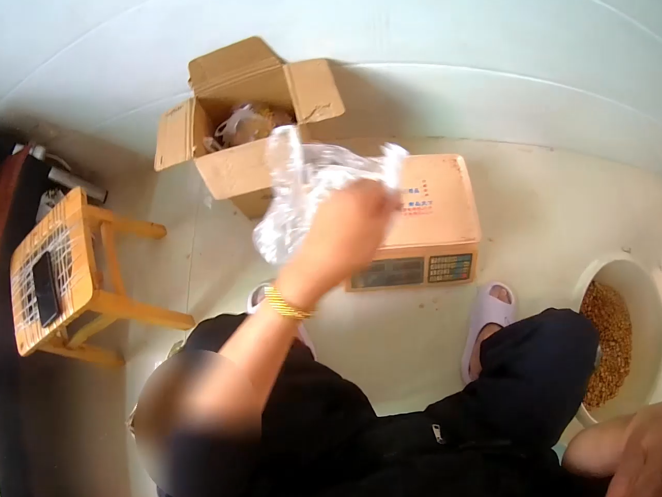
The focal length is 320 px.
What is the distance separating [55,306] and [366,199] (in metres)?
0.628

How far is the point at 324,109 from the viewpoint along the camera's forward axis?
56.6 cm

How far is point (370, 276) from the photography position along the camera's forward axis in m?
0.745

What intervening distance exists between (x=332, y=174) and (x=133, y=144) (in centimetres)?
87.4

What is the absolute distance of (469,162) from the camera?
0.846 metres

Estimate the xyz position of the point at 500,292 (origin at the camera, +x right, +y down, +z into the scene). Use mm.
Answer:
(425, 99, 711)

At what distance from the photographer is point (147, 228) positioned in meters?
0.837

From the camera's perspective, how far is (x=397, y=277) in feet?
2.438

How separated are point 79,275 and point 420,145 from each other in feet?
3.002

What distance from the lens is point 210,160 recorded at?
57.0 cm

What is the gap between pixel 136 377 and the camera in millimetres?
802

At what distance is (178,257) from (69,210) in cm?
38.9

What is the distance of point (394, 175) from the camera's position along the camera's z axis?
0.303 metres

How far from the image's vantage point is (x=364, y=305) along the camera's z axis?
763 mm

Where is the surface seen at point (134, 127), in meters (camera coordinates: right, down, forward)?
(-0.663, -0.436, 0.896)

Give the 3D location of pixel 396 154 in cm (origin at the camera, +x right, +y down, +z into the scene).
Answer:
(6.5, -9.2, 30.2)
